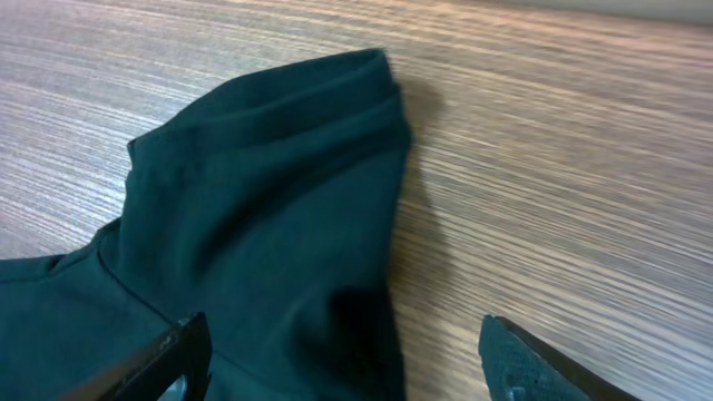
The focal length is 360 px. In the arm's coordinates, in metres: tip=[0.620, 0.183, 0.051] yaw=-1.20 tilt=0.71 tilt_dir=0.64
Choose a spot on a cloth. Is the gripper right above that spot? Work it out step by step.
Cloth: pixel (246, 240)
Going straight down, the gripper lands at: (382, 318)
Gap right in the image: about -0.061 m
Gap up in the image: about 0.032 m
Image right, in the arm's axes = (cos(yaw), sin(yaw)) = (cos(-1.20), sin(-1.20)) = (0.362, -0.932)
Image up, in the arm's axes = (-sin(yaw), cos(yaw)) = (0.932, 0.362)
Move = gap right * image right + gap up * image up = -0.061 * (0.362, -0.932) + 0.032 * (0.932, 0.362) = (0.008, 0.068) m
Target = tip + move = (0.620, 0.183) + (0.008, 0.068) = (0.628, 0.251) m
Distance to move = sqrt(0.008^2 + 0.068^2) = 0.068 m
Lined up (within 0.02 m)? 0.068 >= 0.02, so no
